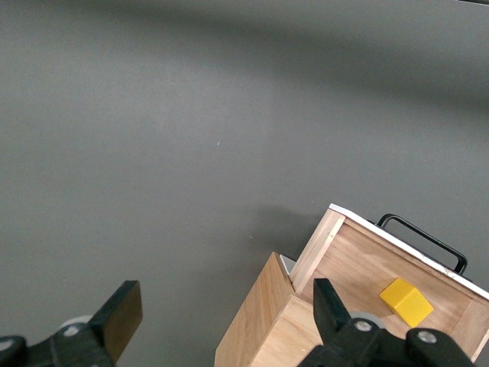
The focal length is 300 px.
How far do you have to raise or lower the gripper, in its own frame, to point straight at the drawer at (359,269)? down by 11.0 centimetres
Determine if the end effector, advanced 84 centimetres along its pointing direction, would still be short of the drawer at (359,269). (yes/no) no
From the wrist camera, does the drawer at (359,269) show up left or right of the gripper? right
